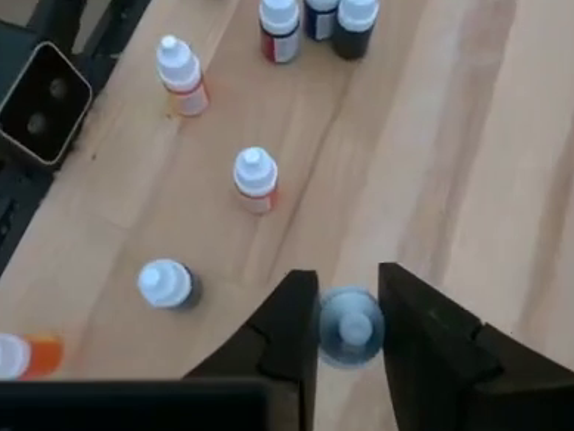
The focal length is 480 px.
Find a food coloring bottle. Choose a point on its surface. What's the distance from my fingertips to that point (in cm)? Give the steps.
Where the fingertips would meet: at (347, 281), depth ≈ 10.9 cm
Food coloring bottle: at (348, 322), depth ≈ 9.6 cm
Forward = object depth - fingertip depth = 9.6 - 10.9 = -1.3 cm
Right of the fingertips ≈ -0.1 cm
Down from the fingertips ≈ 0.6 cm
Distance = sqrt(forward^2 + right^2 + down^2) = sqrt((-1.3)^2 + (-0.1)^2 + 0.6^2) = 1.4 cm
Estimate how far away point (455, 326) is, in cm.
7.2
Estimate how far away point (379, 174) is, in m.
0.228
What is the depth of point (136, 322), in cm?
20.7
